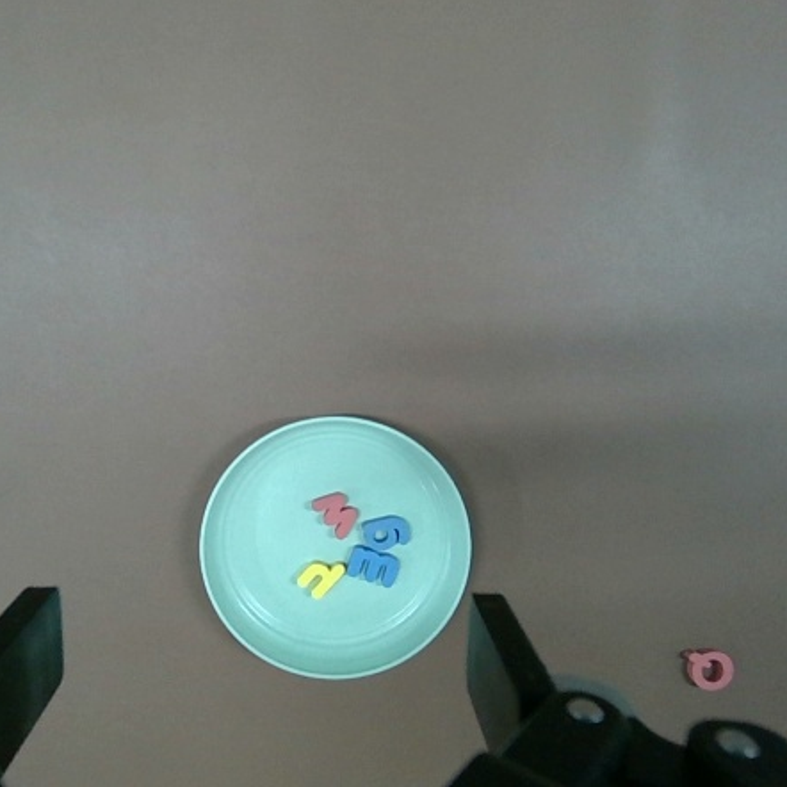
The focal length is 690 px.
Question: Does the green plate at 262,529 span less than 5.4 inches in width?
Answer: no

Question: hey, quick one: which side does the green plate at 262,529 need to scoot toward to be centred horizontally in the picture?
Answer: right

